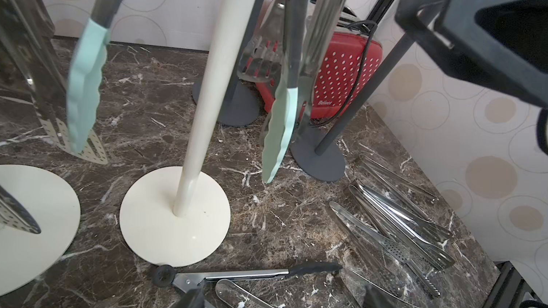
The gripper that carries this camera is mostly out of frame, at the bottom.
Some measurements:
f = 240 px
Input: gripper to the rack bases at (x=178, y=218): go left or go right?
Output: Left
Input: Along the line the hand is pointing, how far ahead of the fingertips does the rack bases at (x=178, y=218) lie?
Output: 20.0 cm
